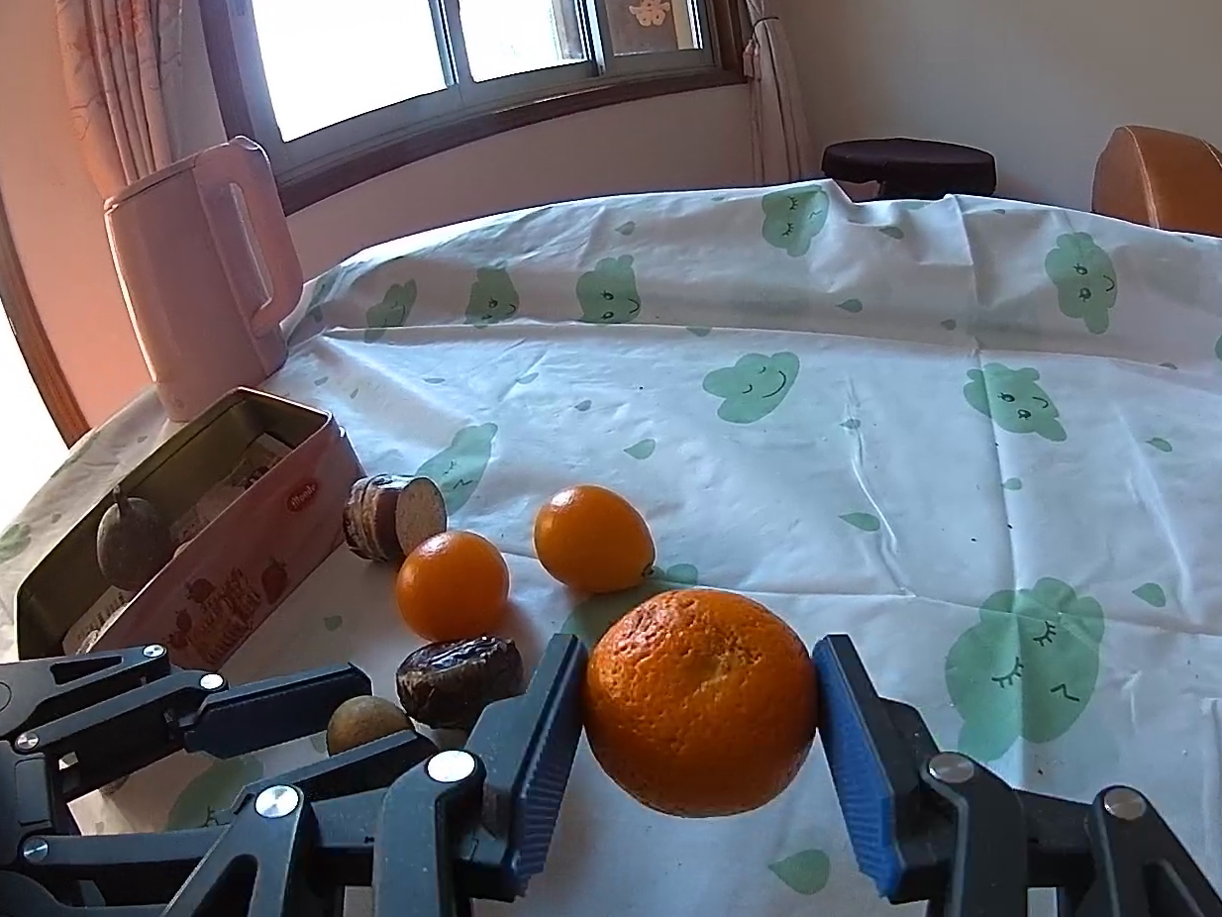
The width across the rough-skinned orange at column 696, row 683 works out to 4 cm.
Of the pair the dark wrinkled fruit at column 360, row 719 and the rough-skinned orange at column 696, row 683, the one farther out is the dark wrinkled fruit.
